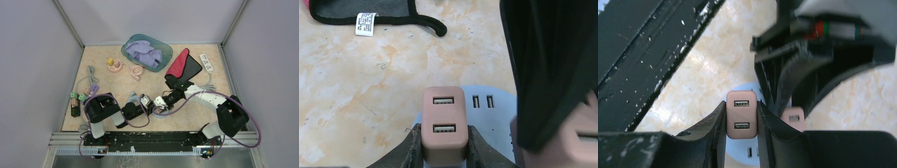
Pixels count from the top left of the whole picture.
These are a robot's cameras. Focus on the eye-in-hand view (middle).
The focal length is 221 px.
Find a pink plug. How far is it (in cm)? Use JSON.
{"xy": [443, 116], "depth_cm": 12.3}
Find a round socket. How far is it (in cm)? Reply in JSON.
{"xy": [488, 111], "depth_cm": 18.1}
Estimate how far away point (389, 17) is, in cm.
27.6
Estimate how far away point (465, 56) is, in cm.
25.9
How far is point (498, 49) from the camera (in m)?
0.270
